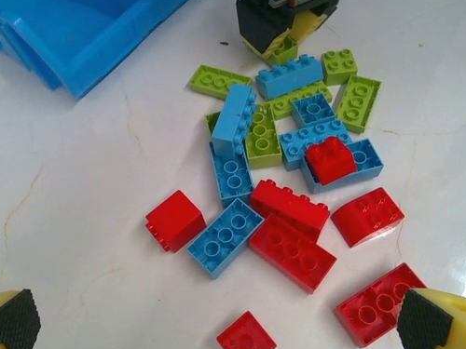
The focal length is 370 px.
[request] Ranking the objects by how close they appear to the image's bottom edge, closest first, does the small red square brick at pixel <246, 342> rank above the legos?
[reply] yes
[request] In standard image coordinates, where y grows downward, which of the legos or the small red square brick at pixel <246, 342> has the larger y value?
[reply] the small red square brick
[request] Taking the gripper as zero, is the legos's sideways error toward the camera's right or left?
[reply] right
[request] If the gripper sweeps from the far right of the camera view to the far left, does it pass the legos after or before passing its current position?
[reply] before
